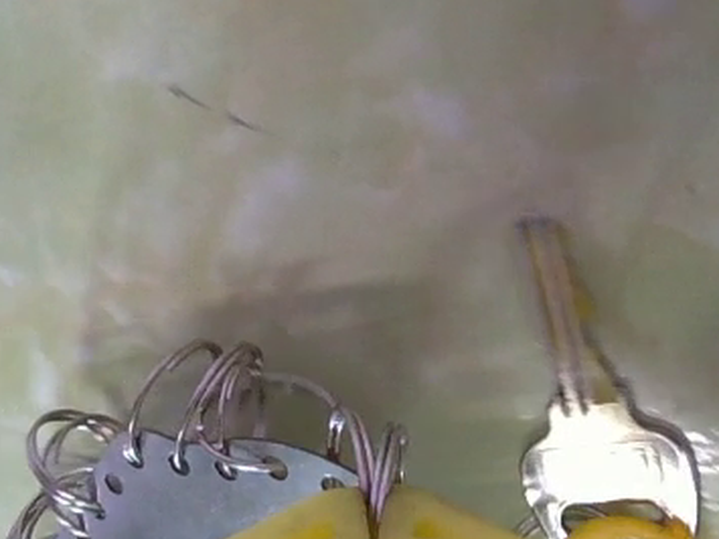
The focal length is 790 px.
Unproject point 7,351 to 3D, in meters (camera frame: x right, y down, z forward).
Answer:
(-0.078, 0.018, 0.175)

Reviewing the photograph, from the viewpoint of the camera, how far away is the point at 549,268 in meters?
0.12

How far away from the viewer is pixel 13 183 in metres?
0.16

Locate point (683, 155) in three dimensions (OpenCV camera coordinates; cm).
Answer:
(4.2, -1.5, 10.2)

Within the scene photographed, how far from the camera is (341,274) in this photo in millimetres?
131

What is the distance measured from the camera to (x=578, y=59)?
10.4 cm

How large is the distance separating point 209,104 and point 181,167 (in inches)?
0.52

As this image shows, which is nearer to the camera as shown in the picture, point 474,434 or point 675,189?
point 675,189

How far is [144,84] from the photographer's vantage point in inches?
5.41

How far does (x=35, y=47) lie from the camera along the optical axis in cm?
14.7

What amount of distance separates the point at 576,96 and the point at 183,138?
0.07 metres

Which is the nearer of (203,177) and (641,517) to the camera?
(641,517)

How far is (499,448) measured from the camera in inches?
4.99

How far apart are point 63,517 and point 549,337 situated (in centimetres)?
9.8

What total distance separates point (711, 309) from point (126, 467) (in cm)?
10.0

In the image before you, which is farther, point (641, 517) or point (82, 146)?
point (82, 146)

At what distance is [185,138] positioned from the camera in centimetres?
13.7

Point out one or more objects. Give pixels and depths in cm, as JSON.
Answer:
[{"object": "yellow-tagged key", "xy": [606, 454], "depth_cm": 11.8}]
